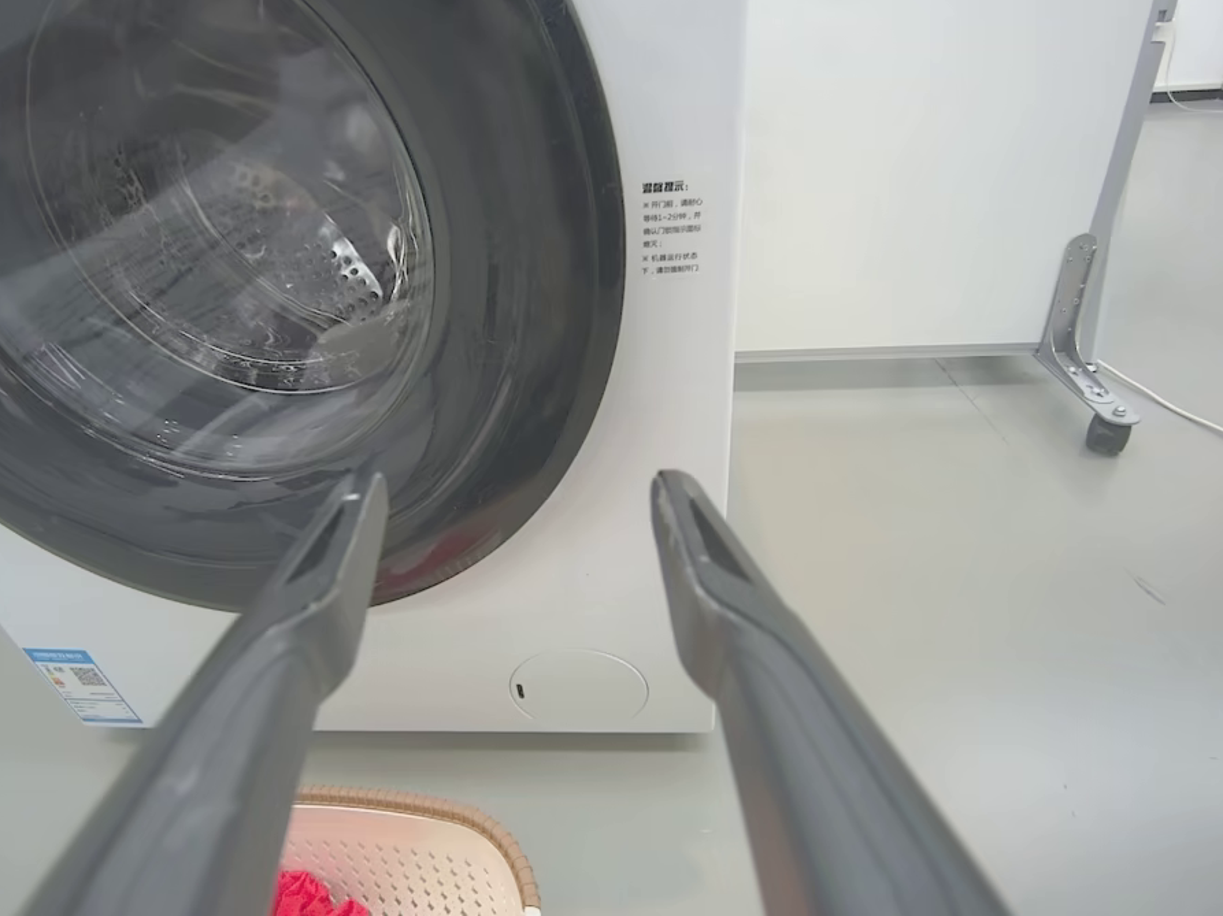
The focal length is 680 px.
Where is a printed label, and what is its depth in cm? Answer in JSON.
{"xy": [671, 208], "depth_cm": 34.8}
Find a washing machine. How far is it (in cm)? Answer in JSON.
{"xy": [215, 215], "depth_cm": 41.7}
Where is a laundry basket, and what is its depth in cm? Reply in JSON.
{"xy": [410, 852], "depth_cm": 45.7}
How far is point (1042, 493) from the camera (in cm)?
86.5
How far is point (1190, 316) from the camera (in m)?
1.180
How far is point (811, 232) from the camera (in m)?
0.943
